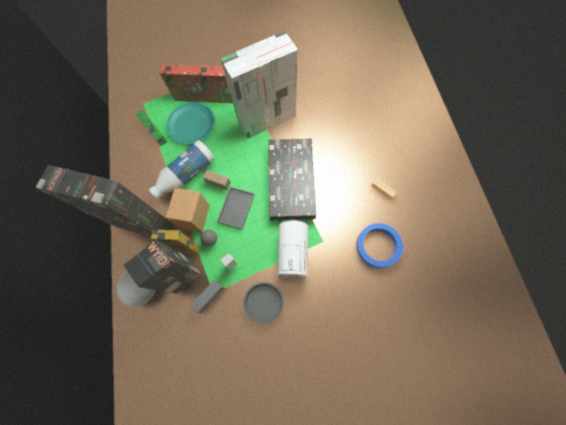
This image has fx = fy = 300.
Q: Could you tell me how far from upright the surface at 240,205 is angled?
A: 90 degrees
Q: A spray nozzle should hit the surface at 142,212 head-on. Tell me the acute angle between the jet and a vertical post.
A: 90 degrees
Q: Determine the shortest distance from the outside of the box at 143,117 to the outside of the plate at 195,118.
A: 14 mm
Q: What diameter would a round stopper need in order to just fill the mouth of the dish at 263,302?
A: 80 mm
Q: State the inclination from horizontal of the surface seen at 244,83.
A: 90 degrees
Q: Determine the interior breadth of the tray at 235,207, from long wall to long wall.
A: 58 mm
